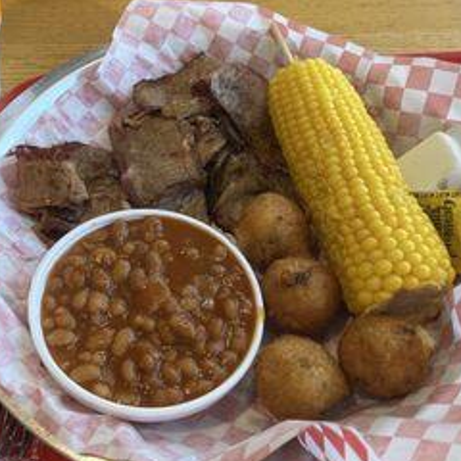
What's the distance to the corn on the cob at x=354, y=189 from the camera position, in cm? Around 61.3 centimeters
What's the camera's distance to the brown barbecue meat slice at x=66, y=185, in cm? Around 62.8 centimeters
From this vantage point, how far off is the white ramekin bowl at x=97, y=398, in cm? Around 55.7 centimeters
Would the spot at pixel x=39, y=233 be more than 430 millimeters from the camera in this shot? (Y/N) Y
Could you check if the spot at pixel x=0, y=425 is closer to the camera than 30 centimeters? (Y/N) N
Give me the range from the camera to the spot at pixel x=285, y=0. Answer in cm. Around 80.2 centimeters
